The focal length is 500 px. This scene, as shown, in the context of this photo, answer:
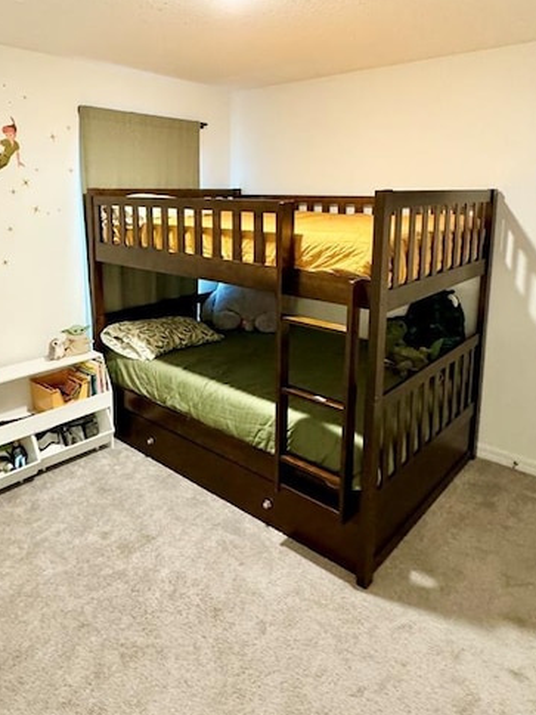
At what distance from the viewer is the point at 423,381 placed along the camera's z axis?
2427 mm

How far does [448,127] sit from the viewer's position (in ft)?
9.40

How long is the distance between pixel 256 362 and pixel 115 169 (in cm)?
155

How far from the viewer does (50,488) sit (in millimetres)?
2767

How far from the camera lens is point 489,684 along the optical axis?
6.27 feet

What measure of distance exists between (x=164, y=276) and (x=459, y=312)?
1.92 m

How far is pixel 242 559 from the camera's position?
7.75ft

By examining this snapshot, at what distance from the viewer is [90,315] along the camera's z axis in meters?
3.24

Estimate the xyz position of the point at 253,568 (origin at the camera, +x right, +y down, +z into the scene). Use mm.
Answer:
(-79, 850, 2319)

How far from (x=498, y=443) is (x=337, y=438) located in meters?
1.49

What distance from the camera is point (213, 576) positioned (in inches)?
88.8

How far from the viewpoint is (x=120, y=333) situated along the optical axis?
122 inches

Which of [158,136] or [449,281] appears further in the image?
[158,136]

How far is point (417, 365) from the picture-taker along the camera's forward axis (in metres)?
2.47

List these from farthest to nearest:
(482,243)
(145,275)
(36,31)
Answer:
(145,275) > (482,243) > (36,31)

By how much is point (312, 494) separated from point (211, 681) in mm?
793

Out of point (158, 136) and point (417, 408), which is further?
point (158, 136)

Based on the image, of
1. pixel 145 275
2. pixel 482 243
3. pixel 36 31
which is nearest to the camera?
pixel 36 31

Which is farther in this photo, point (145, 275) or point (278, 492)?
point (145, 275)

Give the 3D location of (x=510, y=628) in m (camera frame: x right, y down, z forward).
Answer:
(0.87, 0.95, 2.13)

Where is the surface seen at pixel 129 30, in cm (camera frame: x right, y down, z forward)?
(-69, -162, 218)

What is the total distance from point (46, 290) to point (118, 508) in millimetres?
1352

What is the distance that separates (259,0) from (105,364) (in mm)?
2226
